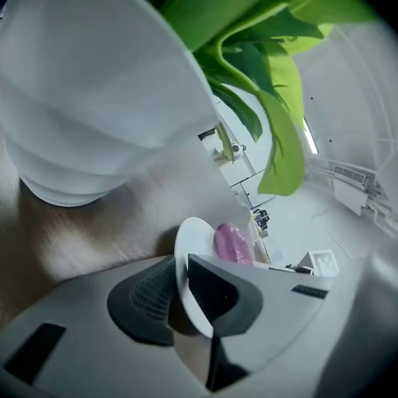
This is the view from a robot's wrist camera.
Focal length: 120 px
> Checking: how far is the surface at [138, 243] from my camera right now? Reply in plain English.
It's 0.09 metres away.
> Camera-to-surface at [163, 188] range? Reply in plain English.
It's 0.16 metres away.
> Tell me the distance from the camera to the surface at [253, 179]. Reply in plain English.
Around 3.57 metres.
> Depth-wise, which is further back, the surface at [247, 184] or the surface at [142, 240]? Reply in plain English.
The surface at [247, 184] sits farther back.
> Estimate depth: the surface at [259, 235]. Reply in plain English.
1.97 metres.
